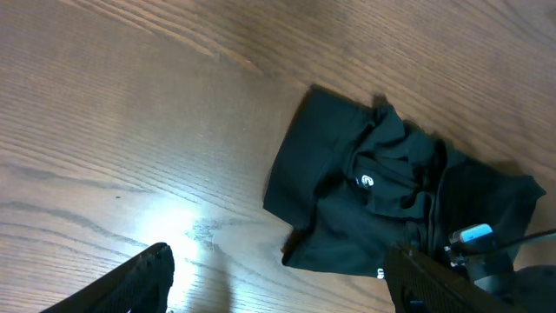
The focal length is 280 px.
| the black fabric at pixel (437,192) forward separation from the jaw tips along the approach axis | 25.0 cm |
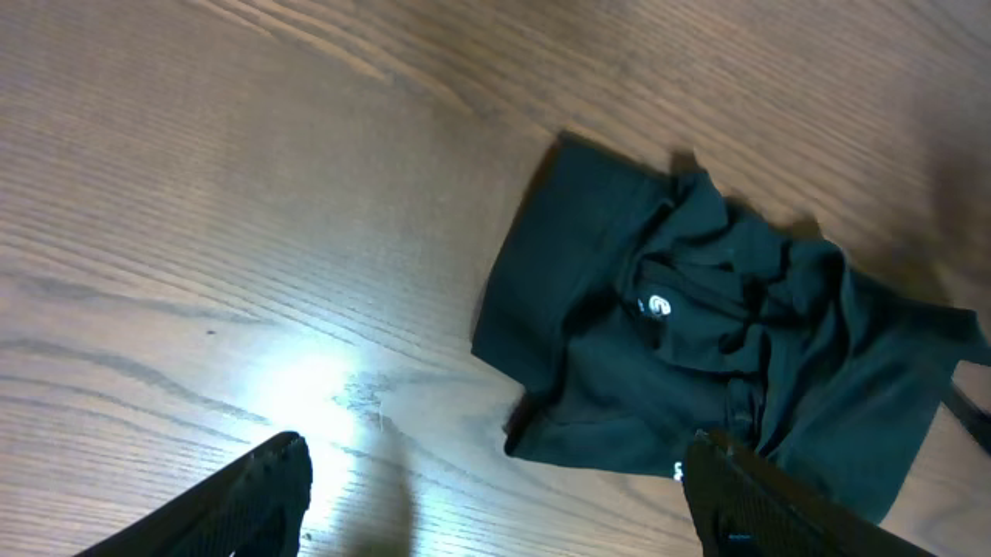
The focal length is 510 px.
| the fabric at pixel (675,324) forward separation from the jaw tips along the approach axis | 24.5 cm |
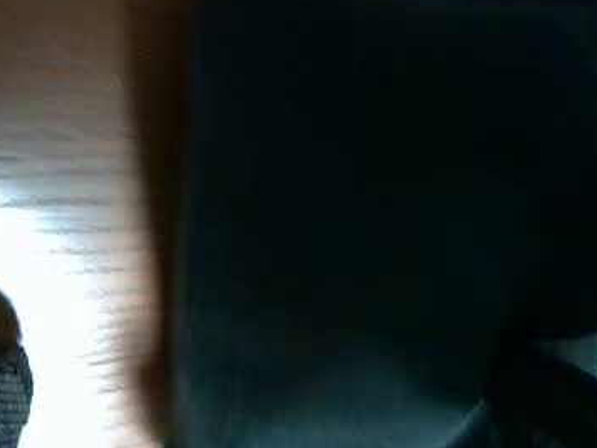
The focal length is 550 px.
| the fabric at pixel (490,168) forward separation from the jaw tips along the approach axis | 2.3 cm |
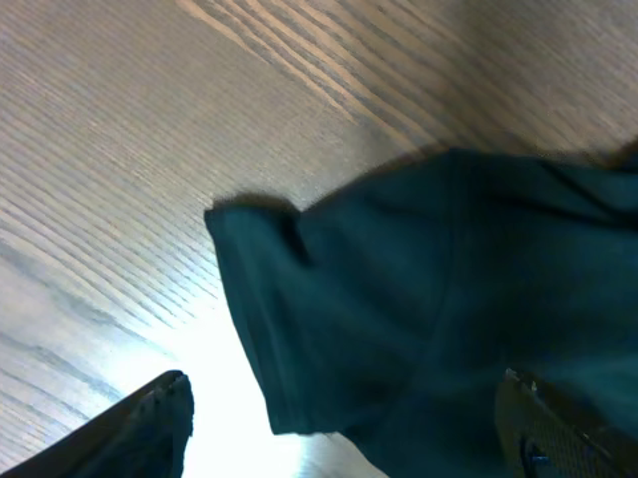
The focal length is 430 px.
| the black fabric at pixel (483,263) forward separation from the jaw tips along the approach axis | 17.2 cm |
